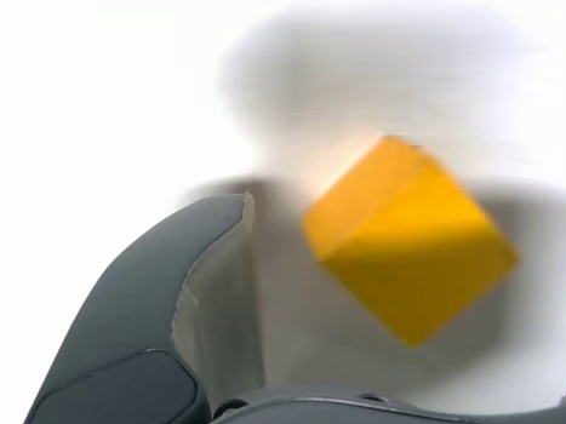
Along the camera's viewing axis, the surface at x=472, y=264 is 131 mm out.
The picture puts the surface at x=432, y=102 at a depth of 157 mm.
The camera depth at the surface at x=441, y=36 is 152 mm.
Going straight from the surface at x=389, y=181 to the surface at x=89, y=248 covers 102 mm.
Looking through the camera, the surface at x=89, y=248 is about 160 mm away.
